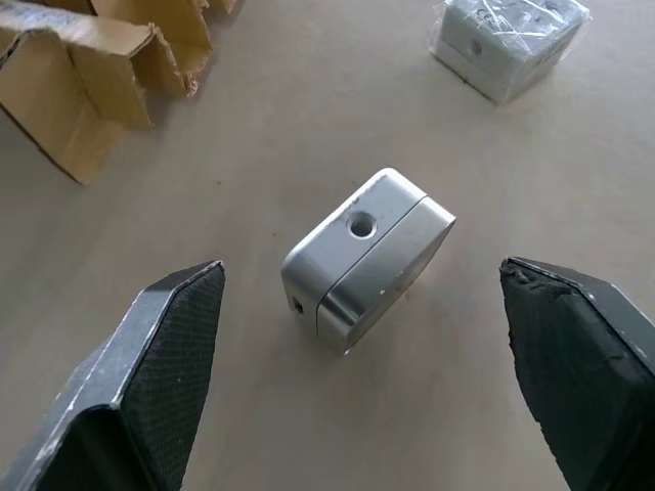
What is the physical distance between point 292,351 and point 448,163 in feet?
0.309

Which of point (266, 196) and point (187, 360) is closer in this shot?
point (187, 360)

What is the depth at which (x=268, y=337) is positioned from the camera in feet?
0.413

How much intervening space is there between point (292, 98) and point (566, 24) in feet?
0.377

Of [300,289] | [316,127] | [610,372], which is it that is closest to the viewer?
[610,372]

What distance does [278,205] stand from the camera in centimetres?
14.6

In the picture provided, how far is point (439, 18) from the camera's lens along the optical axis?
0.639 feet

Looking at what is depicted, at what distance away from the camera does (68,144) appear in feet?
0.442

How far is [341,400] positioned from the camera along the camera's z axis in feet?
0.391

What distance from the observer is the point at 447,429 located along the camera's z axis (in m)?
0.114

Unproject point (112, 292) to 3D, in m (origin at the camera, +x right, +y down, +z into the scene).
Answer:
(-0.070, 0.016, 0.132)

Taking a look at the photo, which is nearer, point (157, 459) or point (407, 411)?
point (157, 459)

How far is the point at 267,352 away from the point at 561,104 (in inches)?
6.38

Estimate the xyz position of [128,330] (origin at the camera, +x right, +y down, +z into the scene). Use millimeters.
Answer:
(-32, 14, 66)

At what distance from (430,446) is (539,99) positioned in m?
0.151

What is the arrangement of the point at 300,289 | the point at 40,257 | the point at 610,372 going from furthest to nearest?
the point at 40,257 → the point at 300,289 → the point at 610,372

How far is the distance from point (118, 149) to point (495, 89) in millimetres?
154

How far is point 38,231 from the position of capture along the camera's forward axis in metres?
0.139

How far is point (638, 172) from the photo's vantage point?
0.162m

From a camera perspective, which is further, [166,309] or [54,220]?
[54,220]

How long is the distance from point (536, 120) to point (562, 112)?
0.045 ft

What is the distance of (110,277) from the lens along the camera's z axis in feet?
0.439

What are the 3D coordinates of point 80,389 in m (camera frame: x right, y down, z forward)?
(-0.035, 0.021, 0.057)
